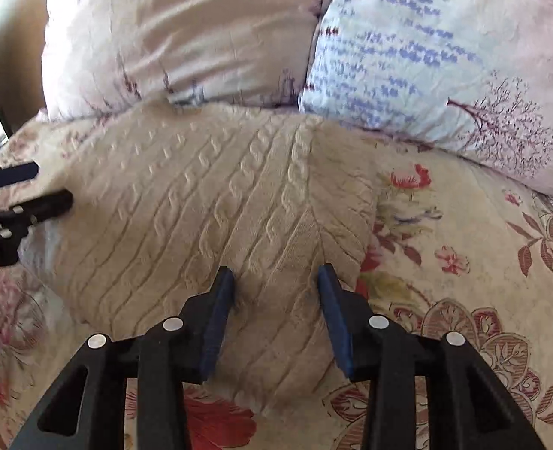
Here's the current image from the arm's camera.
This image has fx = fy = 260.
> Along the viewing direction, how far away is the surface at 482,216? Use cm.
~18.1 centimeters.
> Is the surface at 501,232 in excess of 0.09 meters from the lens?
Yes.
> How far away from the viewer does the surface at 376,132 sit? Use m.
~0.253 meters.
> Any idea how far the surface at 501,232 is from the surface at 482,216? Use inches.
~0.9 inches.
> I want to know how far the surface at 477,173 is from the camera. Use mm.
~218 millimeters.
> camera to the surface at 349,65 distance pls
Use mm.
~213 millimeters.
